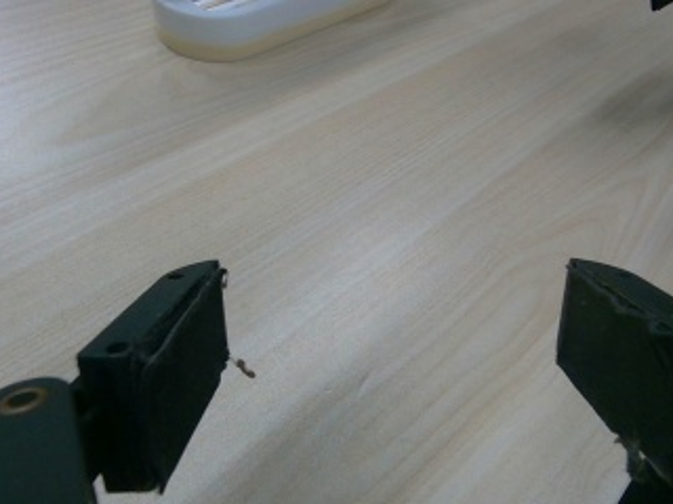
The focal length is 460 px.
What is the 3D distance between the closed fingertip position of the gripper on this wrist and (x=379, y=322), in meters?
0.055

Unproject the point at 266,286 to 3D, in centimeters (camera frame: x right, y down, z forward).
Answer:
(-2.6, 1.3, 16.9)

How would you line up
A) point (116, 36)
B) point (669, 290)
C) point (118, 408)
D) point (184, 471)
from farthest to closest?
point (116, 36) → point (669, 290) → point (184, 471) → point (118, 408)

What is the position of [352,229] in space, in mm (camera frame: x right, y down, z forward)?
(7, -9, 188)

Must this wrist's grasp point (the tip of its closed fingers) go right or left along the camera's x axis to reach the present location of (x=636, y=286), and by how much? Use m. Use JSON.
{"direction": "right", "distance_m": 0.038}

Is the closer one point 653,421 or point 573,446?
point 653,421

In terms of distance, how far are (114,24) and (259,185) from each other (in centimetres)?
14.4

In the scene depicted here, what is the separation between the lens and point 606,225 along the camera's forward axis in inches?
8.10

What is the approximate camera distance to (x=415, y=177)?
0.688 feet

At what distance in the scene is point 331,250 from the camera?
18.1 cm

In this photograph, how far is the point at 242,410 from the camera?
0.143 meters

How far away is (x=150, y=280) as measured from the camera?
6.53 inches

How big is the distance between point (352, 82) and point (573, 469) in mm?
203

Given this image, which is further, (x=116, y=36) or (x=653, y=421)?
(x=116, y=36)

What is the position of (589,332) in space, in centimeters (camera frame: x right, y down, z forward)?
(4.7, 1.5, 8.2)

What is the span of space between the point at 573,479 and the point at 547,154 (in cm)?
15.6

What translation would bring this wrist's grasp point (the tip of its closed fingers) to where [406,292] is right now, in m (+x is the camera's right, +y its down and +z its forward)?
(0.012, 0.008, 0.061)

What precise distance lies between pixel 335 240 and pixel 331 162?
0.044 metres

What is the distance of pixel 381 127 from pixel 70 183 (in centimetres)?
14.0

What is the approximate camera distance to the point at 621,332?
0.073 m

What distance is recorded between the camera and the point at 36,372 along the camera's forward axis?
0.144 m

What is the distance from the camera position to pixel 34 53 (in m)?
0.233

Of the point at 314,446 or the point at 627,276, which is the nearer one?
the point at 627,276

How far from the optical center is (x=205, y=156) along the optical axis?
20.4cm

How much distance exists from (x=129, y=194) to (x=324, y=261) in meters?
0.084

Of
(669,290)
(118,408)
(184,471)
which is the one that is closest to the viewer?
(118,408)

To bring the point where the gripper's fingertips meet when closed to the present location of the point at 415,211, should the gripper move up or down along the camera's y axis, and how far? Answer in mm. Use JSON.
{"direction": "up", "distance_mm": 25}
